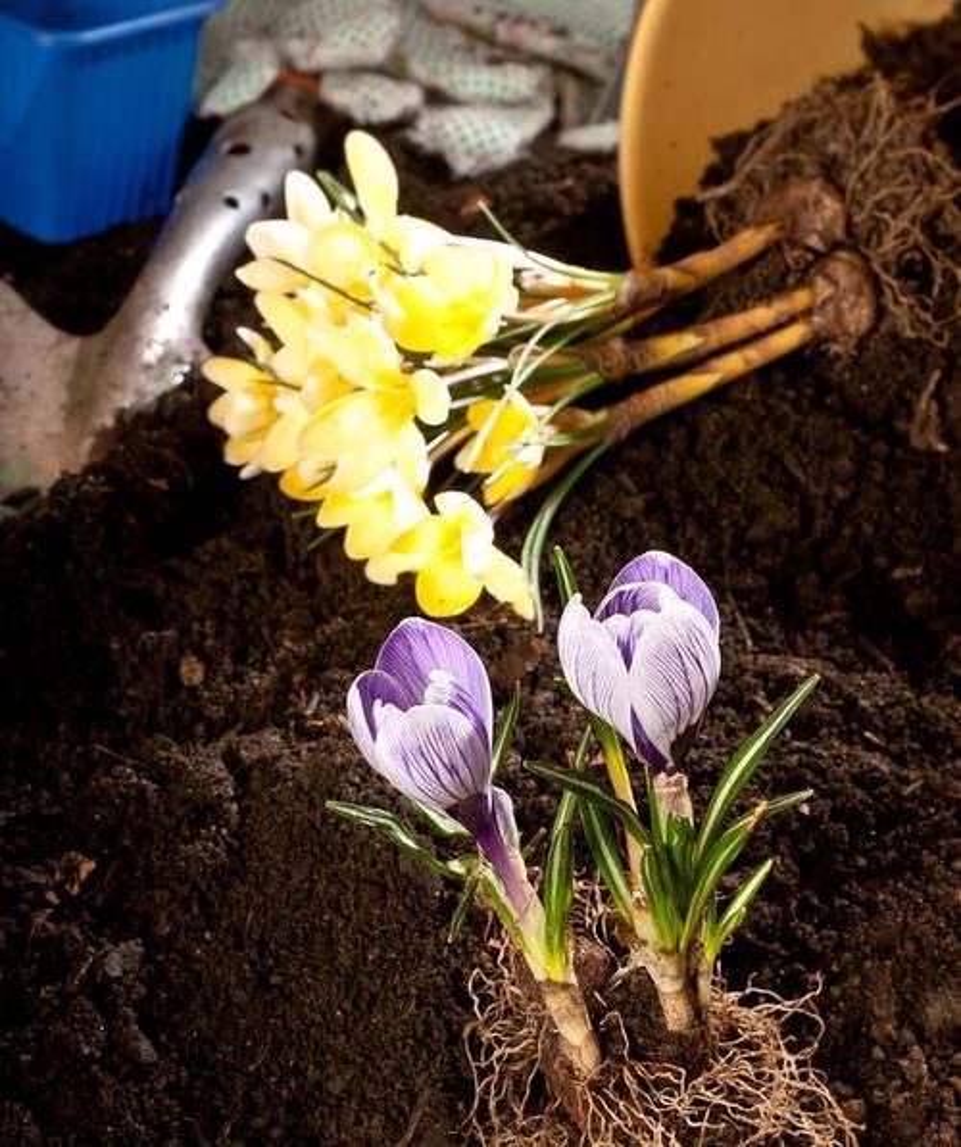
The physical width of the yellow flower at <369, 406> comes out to 3 centimeters.
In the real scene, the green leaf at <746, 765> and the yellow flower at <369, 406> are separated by 14 centimeters, point to point.
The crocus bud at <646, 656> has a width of 3 centimeters.
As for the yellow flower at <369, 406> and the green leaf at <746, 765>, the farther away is the yellow flower.
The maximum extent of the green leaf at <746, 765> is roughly 5 centimeters.
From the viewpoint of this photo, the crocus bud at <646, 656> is 45 centimeters away.
